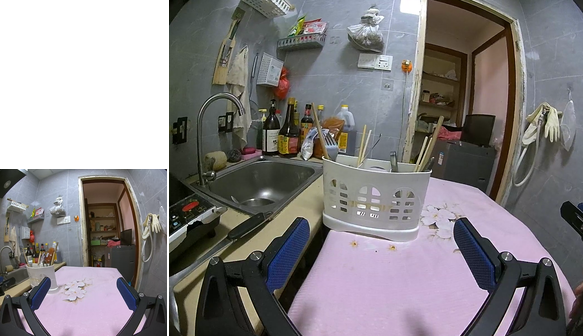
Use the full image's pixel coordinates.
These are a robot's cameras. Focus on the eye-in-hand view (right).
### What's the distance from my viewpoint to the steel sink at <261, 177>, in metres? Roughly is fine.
0.62

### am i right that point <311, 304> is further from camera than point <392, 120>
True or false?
False.

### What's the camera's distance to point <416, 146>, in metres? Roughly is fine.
2.16

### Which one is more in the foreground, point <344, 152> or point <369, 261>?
point <369, 261>

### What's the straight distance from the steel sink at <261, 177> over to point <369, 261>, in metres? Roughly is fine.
0.63

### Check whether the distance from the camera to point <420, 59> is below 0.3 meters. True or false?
False.

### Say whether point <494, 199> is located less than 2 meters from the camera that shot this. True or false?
True.

